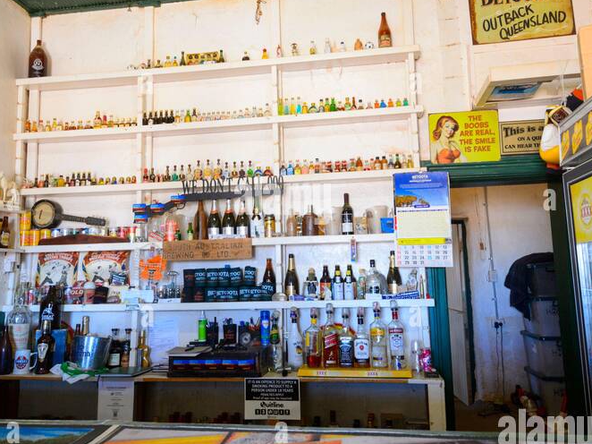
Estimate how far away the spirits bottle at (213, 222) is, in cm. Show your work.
Endpoints: (214, 202), (214, 238)
True size ≈ 30.0 cm
Size in pixels = 238 − 202 = 36 px
Focal length ≈ 450 px
Distance from the camera = focal length × true size / size in pixels = 450 × 30.0 / 36 = 375.0 cm
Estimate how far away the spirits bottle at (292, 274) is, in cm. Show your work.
Endpoints: (291, 254), (291, 300)
True size ≈ 37.5 cm
Size in pixels = 300 − 254 = 46 px
Distance from the camera = focal length × true size / size in pixels = 450 × 37.5 / 46 = 366.8 cm
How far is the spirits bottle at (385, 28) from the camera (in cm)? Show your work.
Endpoints: (383, 12), (386, 47)
True size ≈ 29.8 cm
Size in pixels = √((386 − 383)² + (47 − 12)²) = 35 px
Distance from the camera = focal length × true size / size in pixels = 450 × 29.8 / 35 = 383.1 cm
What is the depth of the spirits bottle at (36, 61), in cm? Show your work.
Endpoints: (38, 39), (38, 77)
True size ≈ 34.9 cm
Size in pixels = 77 − 39 = 38 px
Distance from the camera = focal length × true size / size in pixels = 450 × 34.9 / 38 = 413.3 cm
